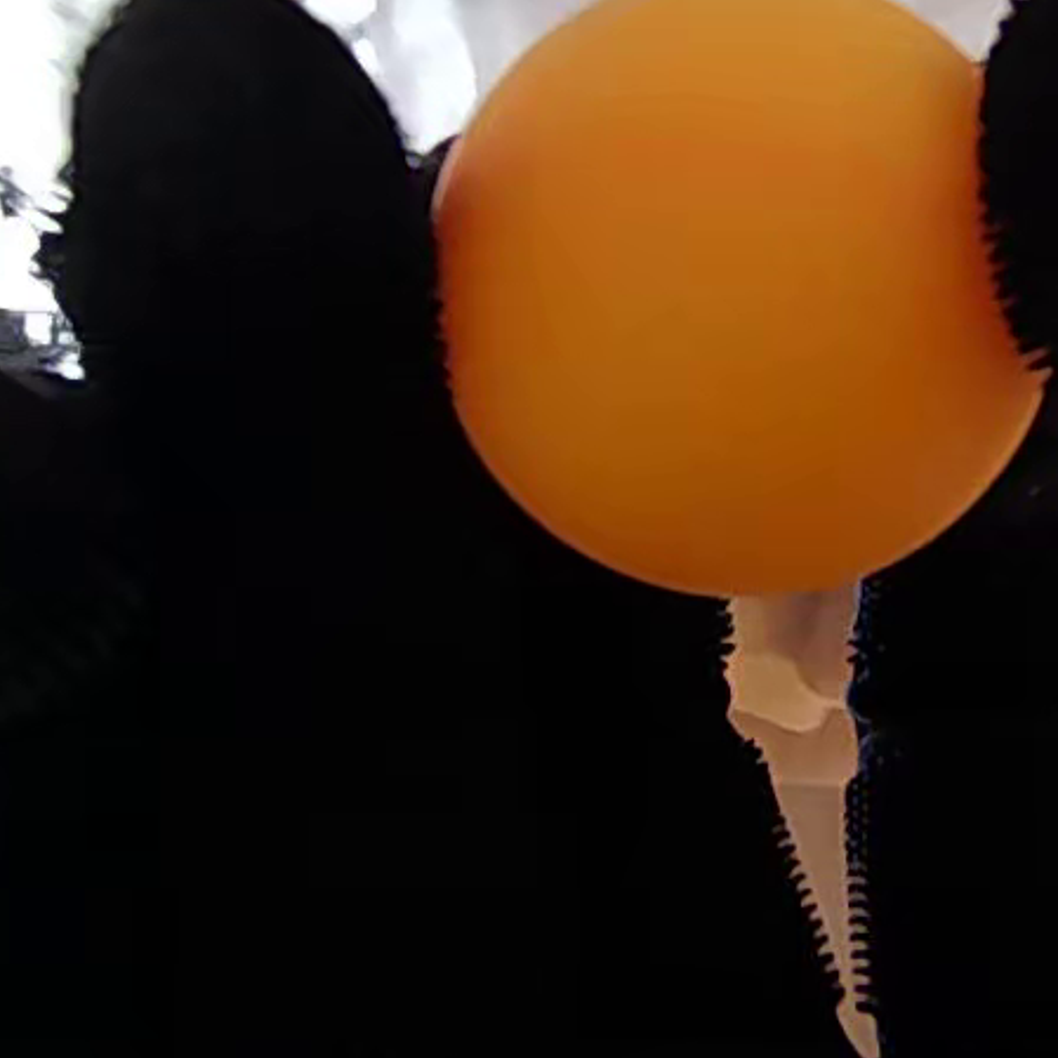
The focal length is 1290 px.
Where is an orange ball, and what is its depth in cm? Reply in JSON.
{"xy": [745, 387], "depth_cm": 8.8}
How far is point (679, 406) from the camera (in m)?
0.09
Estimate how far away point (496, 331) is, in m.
0.09
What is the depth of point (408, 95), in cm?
20.8
